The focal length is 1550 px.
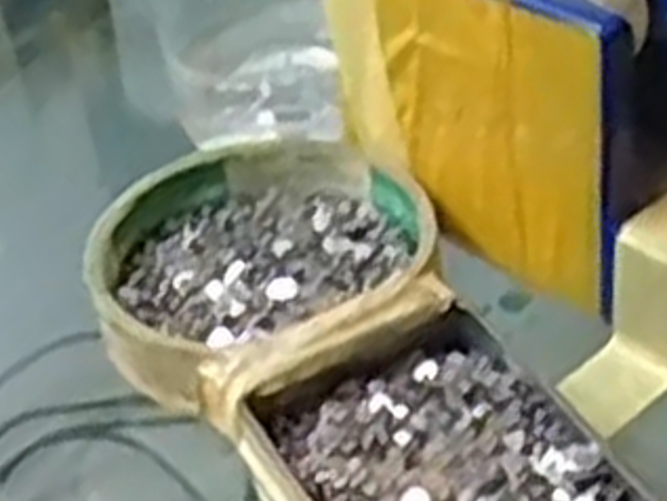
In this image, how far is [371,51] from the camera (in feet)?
1.257

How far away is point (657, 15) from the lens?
34.9cm

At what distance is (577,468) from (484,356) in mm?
42

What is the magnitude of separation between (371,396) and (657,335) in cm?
6.7

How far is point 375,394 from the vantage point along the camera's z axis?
0.346 m

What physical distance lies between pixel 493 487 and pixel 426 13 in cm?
11.3

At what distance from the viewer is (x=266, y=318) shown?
0.372m

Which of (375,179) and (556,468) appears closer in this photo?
(556,468)

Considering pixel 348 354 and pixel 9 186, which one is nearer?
pixel 348 354

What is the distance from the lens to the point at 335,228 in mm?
396

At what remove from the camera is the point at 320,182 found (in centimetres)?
40.8

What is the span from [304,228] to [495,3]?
0.086 m

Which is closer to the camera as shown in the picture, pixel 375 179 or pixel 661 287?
pixel 661 287

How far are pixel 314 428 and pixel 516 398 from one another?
0.045 meters

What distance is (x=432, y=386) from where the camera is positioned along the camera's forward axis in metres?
0.347

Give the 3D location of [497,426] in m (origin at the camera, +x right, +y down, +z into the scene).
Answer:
(0.035, 0.038, 0.332)

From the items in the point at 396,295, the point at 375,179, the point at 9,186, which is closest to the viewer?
the point at 396,295

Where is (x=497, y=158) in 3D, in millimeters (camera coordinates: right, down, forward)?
(39, -22, 366)

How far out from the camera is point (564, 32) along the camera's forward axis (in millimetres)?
329

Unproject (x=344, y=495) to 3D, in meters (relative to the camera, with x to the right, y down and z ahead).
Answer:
(0.002, 0.051, 0.321)

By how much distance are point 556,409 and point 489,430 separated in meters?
0.015

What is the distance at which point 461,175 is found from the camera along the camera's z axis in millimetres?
380

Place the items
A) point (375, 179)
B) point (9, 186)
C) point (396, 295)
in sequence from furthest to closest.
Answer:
point (9, 186) → point (375, 179) → point (396, 295)
